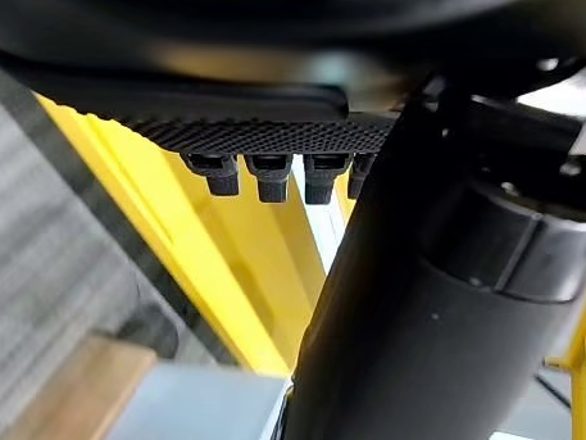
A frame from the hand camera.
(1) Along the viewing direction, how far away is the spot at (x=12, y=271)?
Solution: 0.649 m
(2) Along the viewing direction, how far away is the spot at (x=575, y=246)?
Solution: 0.054 m
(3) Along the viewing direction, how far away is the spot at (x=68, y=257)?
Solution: 0.723 m
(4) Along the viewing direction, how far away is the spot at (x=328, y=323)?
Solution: 0.078 m
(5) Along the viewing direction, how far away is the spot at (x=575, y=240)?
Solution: 0.054 m
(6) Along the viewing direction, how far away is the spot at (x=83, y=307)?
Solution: 0.755 m
